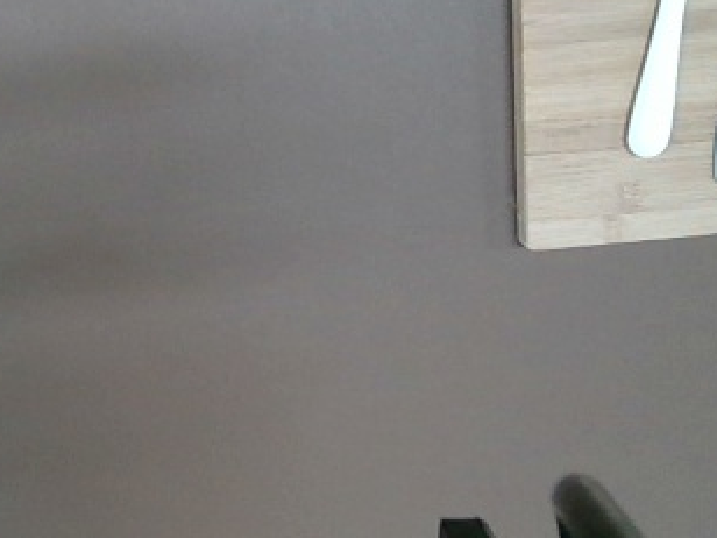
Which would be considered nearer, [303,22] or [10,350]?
[303,22]

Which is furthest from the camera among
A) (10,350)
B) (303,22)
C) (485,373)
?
(485,373)

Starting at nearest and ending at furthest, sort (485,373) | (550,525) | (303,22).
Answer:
(303,22), (485,373), (550,525)

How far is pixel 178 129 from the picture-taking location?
0.48 meters

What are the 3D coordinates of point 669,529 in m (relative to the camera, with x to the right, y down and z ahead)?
(0.190, 0.161, 0.603)

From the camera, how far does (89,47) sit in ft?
1.52

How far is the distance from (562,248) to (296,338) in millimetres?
160

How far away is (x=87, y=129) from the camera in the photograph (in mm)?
476

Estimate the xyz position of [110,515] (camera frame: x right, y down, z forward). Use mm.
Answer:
(-153, 152, 548)

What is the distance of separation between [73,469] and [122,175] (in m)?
0.18

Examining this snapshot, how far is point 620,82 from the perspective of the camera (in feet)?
1.66

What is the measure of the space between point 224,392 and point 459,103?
0.21 metres

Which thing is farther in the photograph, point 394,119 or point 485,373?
point 485,373

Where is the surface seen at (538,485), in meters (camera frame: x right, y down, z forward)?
(0.108, 0.131, 0.581)

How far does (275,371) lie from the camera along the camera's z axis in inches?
21.05

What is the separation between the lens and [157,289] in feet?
1.67

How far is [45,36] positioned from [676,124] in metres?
0.35

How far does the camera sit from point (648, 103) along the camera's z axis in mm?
511

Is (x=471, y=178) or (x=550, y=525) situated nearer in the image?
(x=471, y=178)

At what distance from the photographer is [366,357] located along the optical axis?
1.772 feet

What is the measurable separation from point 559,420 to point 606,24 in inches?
9.20

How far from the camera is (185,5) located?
18.29 inches

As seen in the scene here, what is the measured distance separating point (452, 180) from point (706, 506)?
0.27 meters
